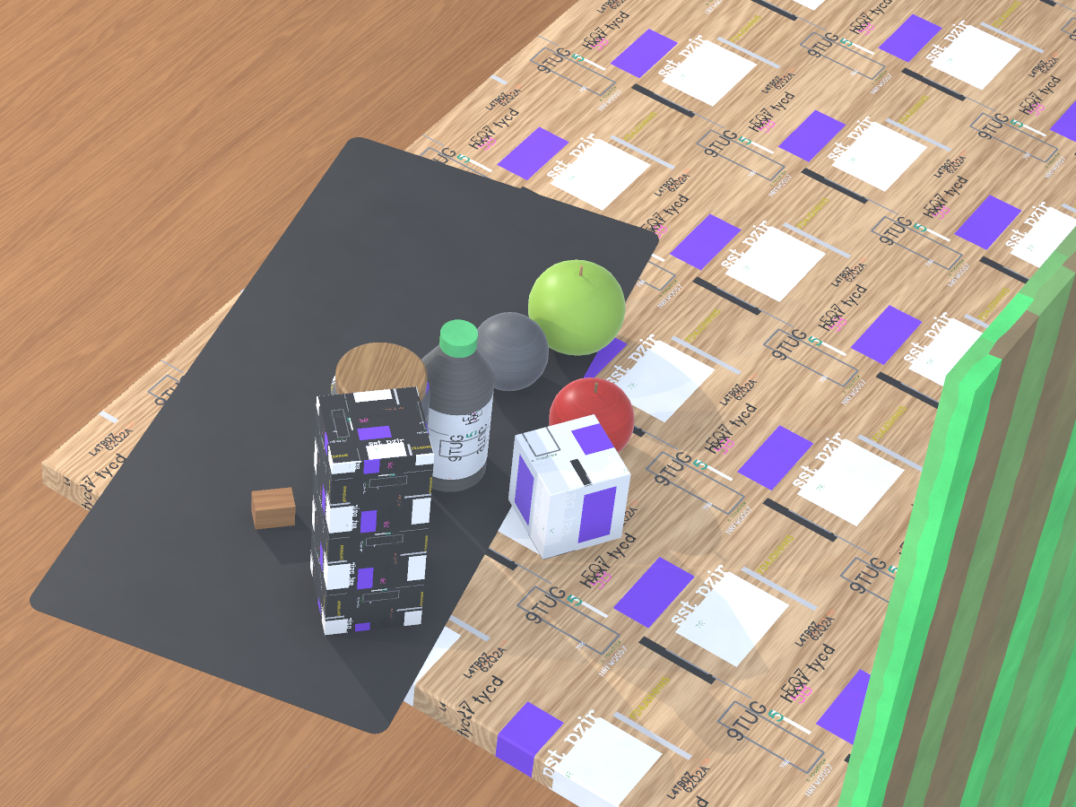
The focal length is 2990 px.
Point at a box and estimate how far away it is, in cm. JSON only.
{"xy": [568, 486], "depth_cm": 236.5}
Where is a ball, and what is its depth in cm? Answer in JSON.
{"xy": [513, 350], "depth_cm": 249.5}
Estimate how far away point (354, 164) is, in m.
2.729
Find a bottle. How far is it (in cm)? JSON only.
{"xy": [459, 407], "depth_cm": 238.5}
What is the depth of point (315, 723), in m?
3.036
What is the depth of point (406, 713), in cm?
305.5
